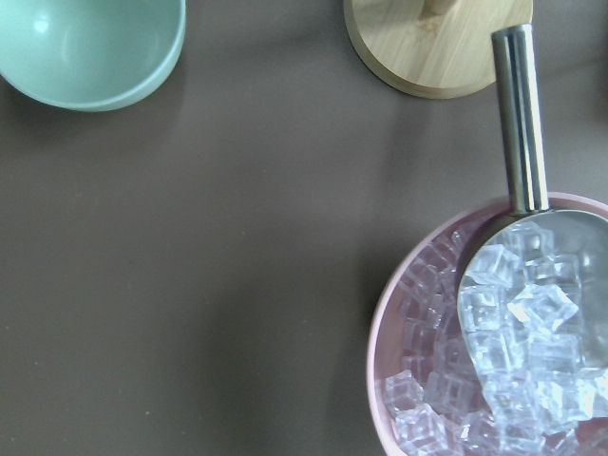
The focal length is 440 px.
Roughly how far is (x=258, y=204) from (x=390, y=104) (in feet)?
0.432

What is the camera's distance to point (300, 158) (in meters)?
0.344

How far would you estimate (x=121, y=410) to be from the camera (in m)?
0.331

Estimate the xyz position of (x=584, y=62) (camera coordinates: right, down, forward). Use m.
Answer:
(0.228, -0.134, 0.356)

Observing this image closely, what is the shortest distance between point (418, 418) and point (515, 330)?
8.1cm

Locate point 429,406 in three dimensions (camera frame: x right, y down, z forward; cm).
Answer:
(8.1, 11.6, 28.5)

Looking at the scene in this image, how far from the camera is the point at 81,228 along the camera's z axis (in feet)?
1.103

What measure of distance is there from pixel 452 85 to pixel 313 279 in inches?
7.30

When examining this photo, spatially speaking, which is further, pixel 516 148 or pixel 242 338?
pixel 242 338

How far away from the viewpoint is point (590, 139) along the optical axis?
1.159ft

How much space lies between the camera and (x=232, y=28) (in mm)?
347

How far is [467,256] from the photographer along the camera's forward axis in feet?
0.783

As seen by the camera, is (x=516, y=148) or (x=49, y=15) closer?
(x=516, y=148)

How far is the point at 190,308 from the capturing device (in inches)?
13.25

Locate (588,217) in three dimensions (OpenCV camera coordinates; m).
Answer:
(0.150, -0.005, 0.232)

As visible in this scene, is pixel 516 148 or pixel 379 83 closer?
pixel 516 148

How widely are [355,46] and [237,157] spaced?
0.127m

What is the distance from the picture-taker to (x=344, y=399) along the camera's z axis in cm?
33.6

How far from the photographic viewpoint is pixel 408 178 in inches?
13.63

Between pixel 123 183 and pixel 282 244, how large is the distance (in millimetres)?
131

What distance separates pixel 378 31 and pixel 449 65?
2.40 inches
